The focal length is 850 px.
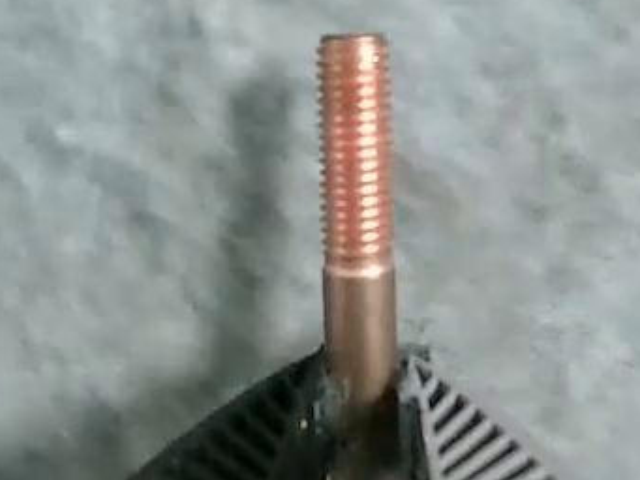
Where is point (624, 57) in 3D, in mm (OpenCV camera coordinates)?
(55, -33, 151)

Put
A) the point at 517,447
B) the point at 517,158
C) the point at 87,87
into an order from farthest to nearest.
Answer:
the point at 517,158 → the point at 87,87 → the point at 517,447

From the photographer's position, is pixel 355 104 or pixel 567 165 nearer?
pixel 355 104

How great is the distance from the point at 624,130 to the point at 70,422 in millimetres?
115

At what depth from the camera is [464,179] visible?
15.3 cm

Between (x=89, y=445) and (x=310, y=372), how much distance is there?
2.15 inches

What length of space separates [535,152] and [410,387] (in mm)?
58

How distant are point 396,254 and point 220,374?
4.0 cm

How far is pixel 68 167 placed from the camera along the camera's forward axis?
137 millimetres

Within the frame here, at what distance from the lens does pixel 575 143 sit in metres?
0.155

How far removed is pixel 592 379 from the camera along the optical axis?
17.9cm

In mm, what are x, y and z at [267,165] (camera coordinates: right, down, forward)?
(-9, -13, 144)

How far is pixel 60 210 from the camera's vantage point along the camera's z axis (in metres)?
0.140

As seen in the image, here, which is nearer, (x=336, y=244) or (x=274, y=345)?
(x=336, y=244)

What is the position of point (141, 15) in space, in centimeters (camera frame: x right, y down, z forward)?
(-2.7, -3.4, 13.1)

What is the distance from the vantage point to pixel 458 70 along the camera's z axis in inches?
5.71

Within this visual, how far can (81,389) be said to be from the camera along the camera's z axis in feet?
0.503

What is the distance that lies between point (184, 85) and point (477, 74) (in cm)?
5.0

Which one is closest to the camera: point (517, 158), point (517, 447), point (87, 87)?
point (517, 447)

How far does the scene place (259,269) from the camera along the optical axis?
0.152m

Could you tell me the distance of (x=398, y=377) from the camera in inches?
4.90

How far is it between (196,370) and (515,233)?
2.57 inches
